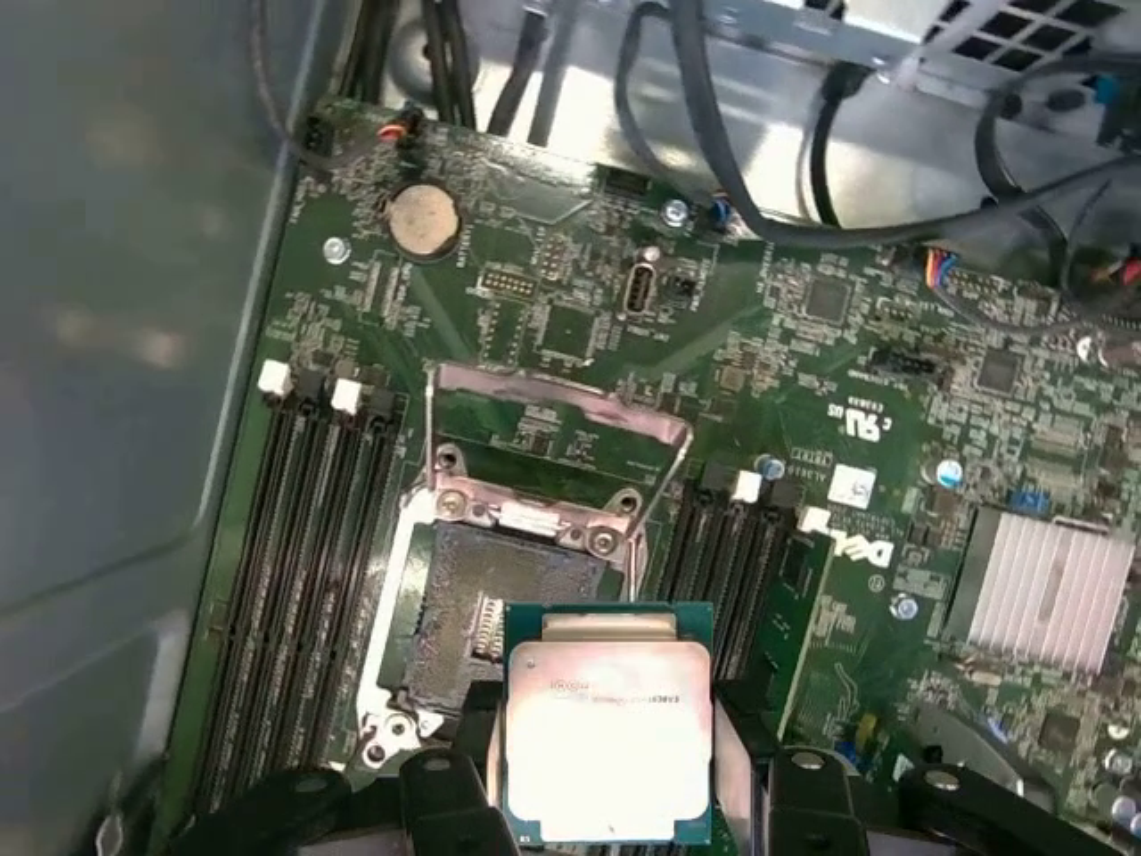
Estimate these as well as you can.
Side to side, the width of the round coin battery is about 2.1 centimetres.
The nearer to the camera, of the finned silver heat sink and the cpu, is the cpu.
Going straight from the round coin battery at pixel [425, 218] to the finned silver heat sink at pixel [1043, 578] covers 21.6 centimetres.
The estimated depth of the round coin battery from the camera is 20.5 centimetres.
